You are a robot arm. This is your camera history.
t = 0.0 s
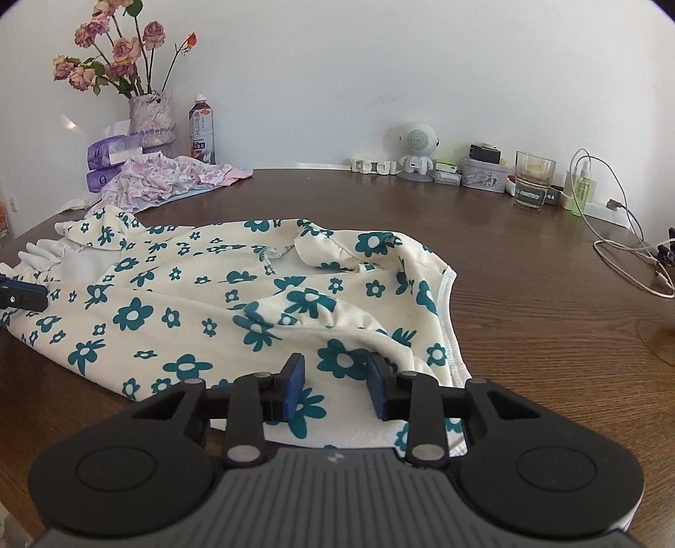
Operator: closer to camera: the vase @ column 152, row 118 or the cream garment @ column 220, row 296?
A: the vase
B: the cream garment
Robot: B
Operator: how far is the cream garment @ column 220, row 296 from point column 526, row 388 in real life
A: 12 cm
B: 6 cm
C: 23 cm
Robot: C
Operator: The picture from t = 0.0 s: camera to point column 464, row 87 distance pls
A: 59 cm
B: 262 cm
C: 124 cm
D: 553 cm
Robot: A
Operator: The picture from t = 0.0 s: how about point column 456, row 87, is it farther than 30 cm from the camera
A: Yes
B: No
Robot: A
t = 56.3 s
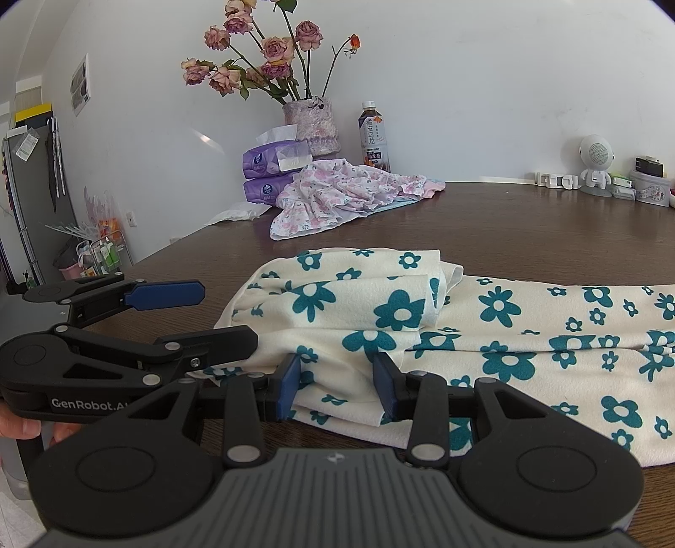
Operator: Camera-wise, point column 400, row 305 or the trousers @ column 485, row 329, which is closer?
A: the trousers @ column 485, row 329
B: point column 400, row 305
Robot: B
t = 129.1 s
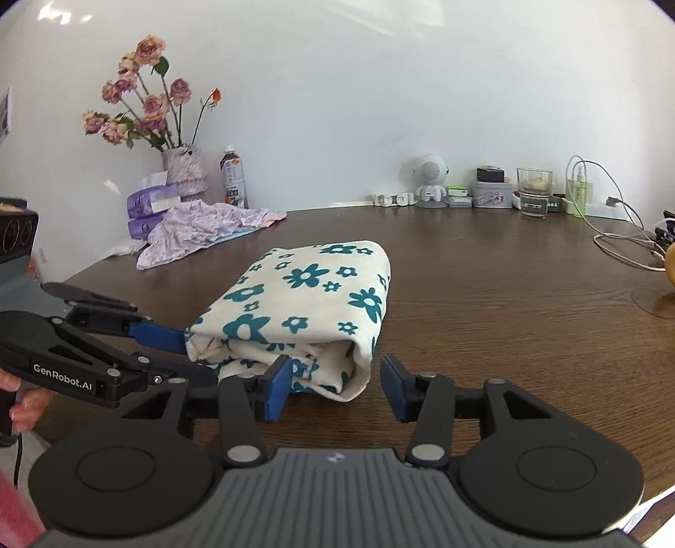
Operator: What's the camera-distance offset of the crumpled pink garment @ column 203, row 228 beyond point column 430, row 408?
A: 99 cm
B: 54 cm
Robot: B
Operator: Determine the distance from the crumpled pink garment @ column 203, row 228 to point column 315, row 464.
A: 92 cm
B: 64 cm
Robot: B
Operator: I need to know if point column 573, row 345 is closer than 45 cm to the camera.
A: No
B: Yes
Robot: B
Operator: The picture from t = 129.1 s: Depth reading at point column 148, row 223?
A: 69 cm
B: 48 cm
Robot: A
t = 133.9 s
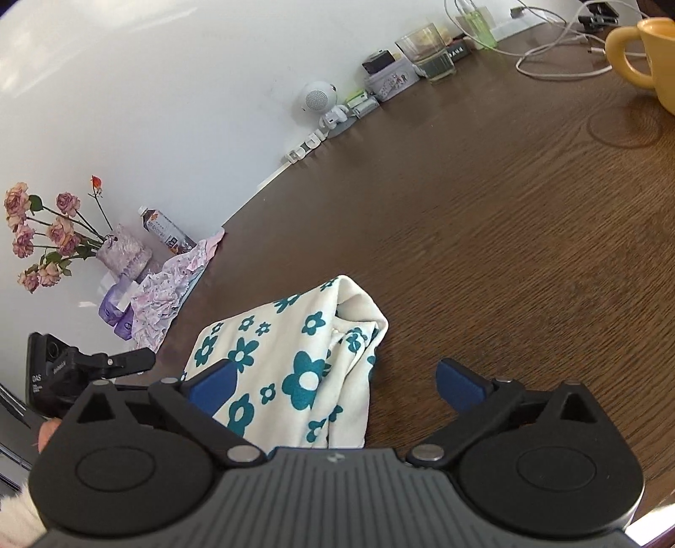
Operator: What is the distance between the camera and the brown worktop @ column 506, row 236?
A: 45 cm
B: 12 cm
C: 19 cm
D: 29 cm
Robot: C
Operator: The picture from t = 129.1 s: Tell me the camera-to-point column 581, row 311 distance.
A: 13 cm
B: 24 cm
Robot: B
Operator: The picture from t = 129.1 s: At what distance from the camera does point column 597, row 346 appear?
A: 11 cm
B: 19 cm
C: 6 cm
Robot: B
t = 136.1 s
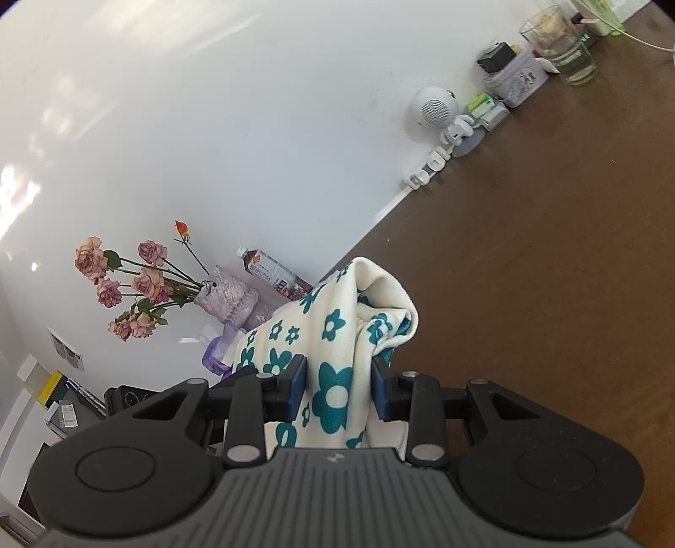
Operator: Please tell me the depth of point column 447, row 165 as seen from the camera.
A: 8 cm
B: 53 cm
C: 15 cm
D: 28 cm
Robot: B
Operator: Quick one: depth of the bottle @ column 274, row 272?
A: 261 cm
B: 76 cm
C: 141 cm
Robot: B
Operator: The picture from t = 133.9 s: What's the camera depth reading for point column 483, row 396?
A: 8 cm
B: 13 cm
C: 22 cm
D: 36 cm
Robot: A
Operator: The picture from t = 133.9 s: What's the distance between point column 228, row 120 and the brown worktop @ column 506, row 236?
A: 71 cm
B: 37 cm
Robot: A
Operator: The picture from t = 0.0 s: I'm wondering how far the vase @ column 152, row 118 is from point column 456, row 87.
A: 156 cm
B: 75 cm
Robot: B
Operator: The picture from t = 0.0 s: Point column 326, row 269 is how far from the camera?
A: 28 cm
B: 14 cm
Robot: A
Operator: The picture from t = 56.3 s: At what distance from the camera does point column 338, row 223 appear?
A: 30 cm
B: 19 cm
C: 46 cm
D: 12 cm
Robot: C
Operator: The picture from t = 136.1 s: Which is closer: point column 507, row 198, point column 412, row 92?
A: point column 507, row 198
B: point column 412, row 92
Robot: A
